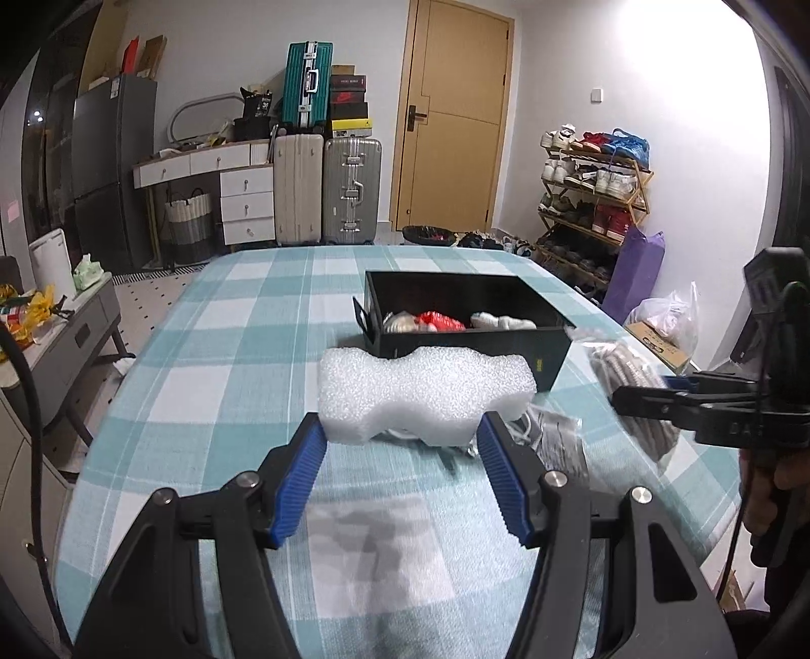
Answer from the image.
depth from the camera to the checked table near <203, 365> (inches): 10.4
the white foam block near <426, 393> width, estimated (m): 0.041
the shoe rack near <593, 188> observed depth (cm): 122.2
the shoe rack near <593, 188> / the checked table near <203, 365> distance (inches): 66.6
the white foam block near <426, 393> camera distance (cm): 11.8
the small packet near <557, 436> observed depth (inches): 9.0
